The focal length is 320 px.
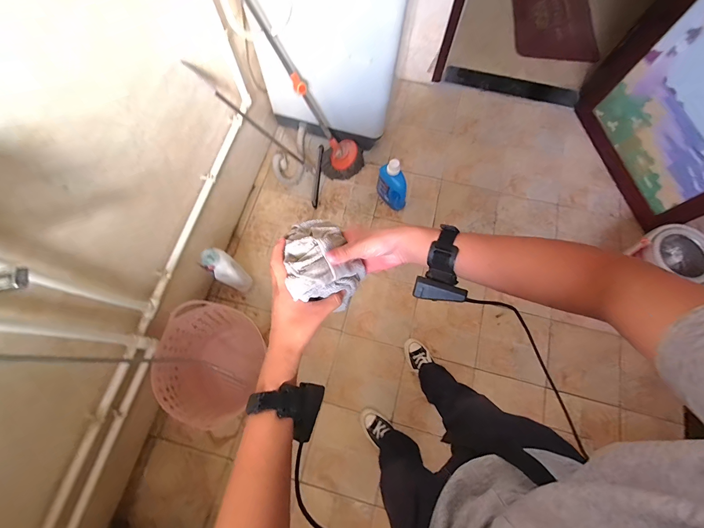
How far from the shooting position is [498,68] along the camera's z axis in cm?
201.1

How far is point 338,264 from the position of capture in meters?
0.409

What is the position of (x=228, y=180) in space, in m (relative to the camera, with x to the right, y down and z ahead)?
(-0.523, -0.354, 1.334)

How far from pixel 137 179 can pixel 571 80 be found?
207.1cm

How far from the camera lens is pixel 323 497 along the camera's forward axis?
1.212 meters

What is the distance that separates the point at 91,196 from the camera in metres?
0.781

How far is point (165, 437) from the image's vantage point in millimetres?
1255

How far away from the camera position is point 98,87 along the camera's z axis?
0.734 meters

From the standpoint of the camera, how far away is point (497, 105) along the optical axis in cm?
171.8

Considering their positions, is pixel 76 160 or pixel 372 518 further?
pixel 372 518

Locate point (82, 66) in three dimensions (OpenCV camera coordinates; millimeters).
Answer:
(-594, -435, 695)

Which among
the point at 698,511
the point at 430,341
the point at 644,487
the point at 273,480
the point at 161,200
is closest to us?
the point at 698,511

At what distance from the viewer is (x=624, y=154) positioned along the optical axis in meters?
1.492

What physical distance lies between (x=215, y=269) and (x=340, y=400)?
735mm

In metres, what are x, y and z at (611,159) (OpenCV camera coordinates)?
(1.306, -0.524, 1.584)

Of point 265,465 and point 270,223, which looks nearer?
point 265,465

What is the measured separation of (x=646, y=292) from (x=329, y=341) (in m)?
1.174

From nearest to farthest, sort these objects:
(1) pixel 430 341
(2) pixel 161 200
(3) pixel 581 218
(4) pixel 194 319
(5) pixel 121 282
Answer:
1. (5) pixel 121 282
2. (2) pixel 161 200
3. (4) pixel 194 319
4. (1) pixel 430 341
5. (3) pixel 581 218

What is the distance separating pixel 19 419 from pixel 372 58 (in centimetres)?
149.2

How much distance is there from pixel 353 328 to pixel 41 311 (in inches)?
41.38

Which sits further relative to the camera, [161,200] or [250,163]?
[250,163]

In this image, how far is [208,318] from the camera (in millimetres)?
1244

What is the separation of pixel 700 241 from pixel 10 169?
7.123 feet
